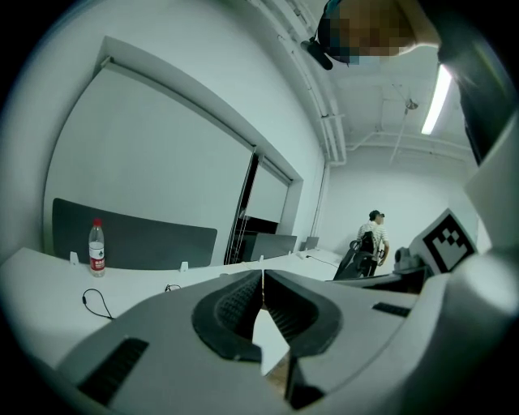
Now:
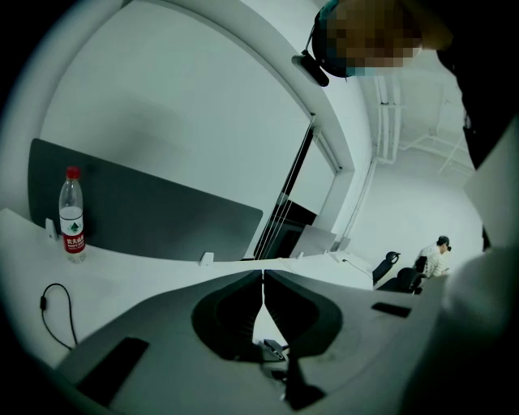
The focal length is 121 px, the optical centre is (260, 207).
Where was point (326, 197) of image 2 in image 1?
[283, 206]
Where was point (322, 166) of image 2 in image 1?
[273, 182]
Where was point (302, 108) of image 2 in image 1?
[243, 143]
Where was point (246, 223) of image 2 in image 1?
[208, 240]
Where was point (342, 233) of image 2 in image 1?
[308, 234]
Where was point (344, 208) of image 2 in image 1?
[300, 213]
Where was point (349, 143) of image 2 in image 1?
[290, 160]
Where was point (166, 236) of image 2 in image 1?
[156, 254]
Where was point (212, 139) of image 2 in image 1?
[176, 185]
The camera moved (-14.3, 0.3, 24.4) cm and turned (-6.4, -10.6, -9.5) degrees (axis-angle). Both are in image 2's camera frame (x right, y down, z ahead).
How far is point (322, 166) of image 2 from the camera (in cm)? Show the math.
Same point in image 1: (273, 182)
Lens distortion: too large to triangulate
Estimated depth ≈ 106.6 cm
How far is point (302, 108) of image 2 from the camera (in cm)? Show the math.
Same point in image 1: (243, 143)
Lens distortion: too large to triangulate
Estimated depth ≈ 63.8 cm
